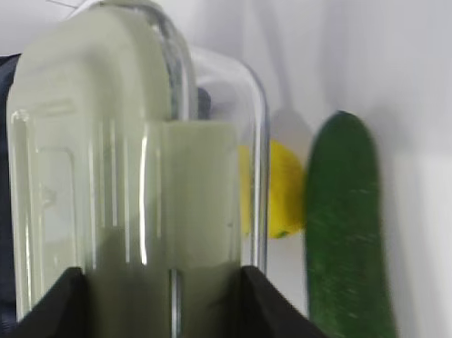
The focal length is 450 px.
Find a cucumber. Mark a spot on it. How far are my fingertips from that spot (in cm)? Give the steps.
Where the fingertips would meet: at (159, 294), depth ≈ 12.1 cm
Cucumber: at (348, 293), depth ≈ 21.6 cm
Forward = object depth − fingertip depth = 21.6 − 12.1 = 9.5 cm
Right of the fingertips ≈ 9.0 cm
Down from the fingertips ≈ 1.9 cm
Distance = √(forward² + right² + down²) = √(9.5² + 9.0² + 1.9²) = 13.2 cm
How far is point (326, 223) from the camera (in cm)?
23.1
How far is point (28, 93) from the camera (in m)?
0.141
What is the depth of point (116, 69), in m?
0.099
